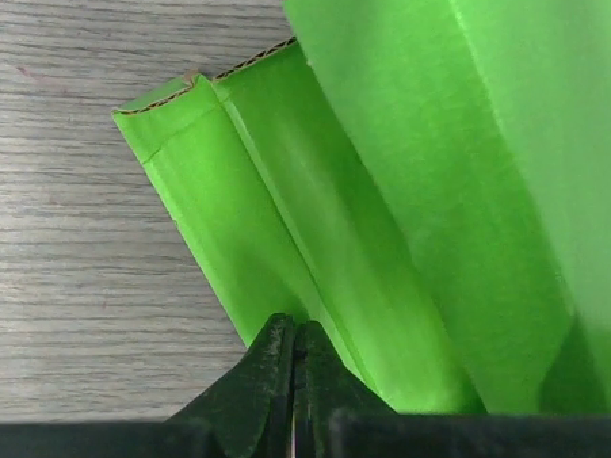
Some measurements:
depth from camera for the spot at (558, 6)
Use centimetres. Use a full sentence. In this image, the depth of the spot at (558, 6) is roughly 10.1 cm.
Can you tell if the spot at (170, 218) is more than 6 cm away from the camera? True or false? True
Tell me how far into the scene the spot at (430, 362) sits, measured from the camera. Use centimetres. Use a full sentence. From the lens, the spot at (430, 362) is about 15.5 cm away.
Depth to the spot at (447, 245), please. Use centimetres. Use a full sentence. The camera sees the spot at (447, 245) at a depth of 9.5 cm.
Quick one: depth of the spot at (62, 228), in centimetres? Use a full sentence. Looking through the camera, the spot at (62, 228) is about 13.9 cm away.
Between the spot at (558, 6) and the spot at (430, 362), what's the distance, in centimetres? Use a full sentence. The direct distance between the spot at (558, 6) and the spot at (430, 362) works out to 9.1 cm.
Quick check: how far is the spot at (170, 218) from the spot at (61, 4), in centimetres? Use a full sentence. The distance from the spot at (170, 218) to the spot at (61, 4) is 5.3 cm.
